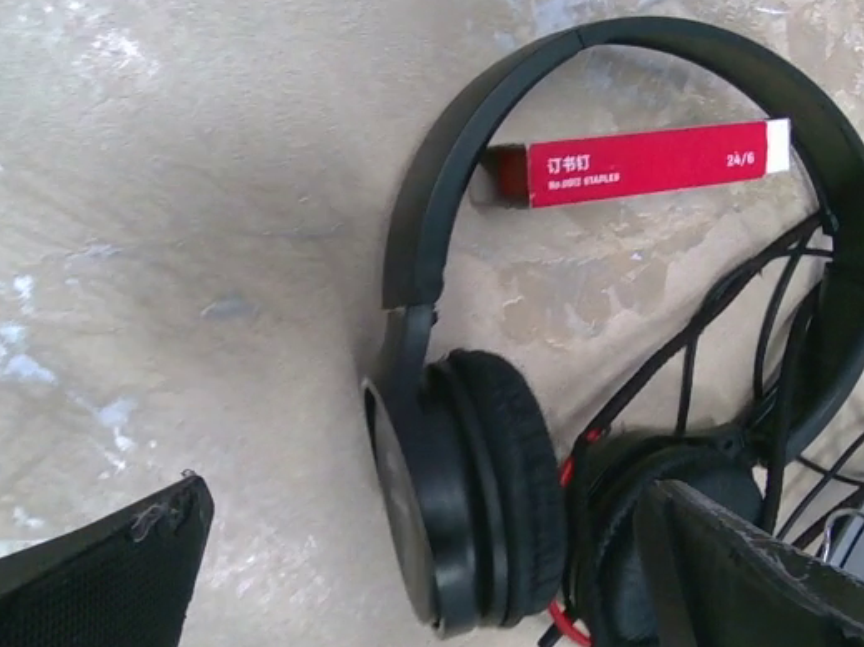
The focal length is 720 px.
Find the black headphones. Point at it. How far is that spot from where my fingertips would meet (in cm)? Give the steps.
Where the fingertips would meet: at (437, 495), depth ≈ 14.8 cm
Black headphones: at (481, 518), depth ≈ 15.6 cm
Ahead = object depth − fingertip depth = 15.6 − 14.8 = 0.8 cm
Right of the fingertips ≈ 0.9 cm
Down from the fingertips ≈ 0.6 cm
Total distance = √(ahead² + right² + down²) = √(0.8² + 0.9² + 0.6²) = 1.3 cm
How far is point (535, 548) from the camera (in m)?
0.159
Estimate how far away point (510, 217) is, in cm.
20.1
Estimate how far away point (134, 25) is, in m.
0.155
